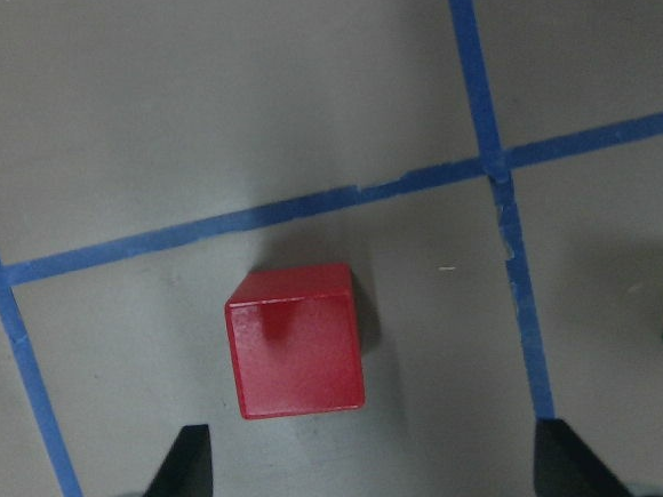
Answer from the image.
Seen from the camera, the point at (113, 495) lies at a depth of 27 cm.
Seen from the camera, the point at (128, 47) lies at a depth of 23 cm.
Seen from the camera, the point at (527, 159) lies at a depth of 23 cm.
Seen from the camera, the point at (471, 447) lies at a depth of 26 cm.
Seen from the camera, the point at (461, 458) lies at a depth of 26 cm.
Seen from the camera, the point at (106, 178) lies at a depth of 24 cm.
